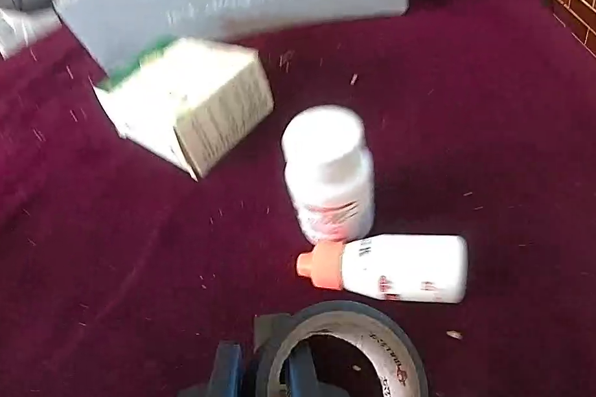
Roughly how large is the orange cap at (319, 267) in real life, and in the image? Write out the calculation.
Real size ≈ 1.9 cm
Edges: (319, 287), (321, 242)
Size in pixels = sqrt((321 - 319)^2 + (287 - 242)^2) = 45 px
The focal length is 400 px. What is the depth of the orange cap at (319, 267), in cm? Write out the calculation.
Distance = focal length * real size / size in pixels = 400 * 1.9 / 45 = 16.9 cm
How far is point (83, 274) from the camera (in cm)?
21.8
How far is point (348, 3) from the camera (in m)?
0.26
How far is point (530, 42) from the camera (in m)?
0.21
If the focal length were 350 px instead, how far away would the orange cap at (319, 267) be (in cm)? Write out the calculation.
Distance = focal length * real size / size in pixels = 350 * 1.9 / 45 = 14.8 cm
